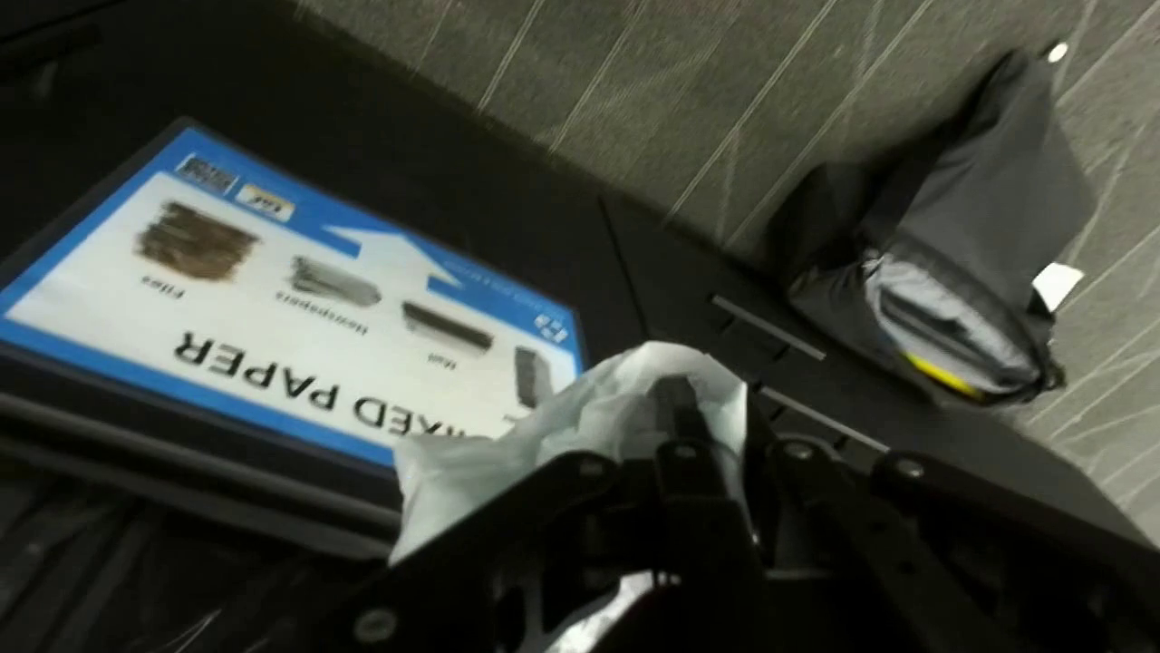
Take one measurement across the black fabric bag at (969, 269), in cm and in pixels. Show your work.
Real size ~ 36.9 cm
Endpoints: (903, 156), (1041, 391)
Apparent size = sqrt((1041 - 903)**2 + (391 - 156)**2) = 273 px
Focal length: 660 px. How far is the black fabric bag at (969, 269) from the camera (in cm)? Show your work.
Distance from the camera = focal length * real size / apparent size = 660 * 36.9 / 273 = 89.2 cm
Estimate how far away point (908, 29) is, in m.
0.848
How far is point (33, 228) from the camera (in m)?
0.282
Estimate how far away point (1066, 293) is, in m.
1.134
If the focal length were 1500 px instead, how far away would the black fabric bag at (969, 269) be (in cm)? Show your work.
Distance from the camera = focal length * real size / apparent size = 1500 * 36.9 / 273 = 202.7 cm
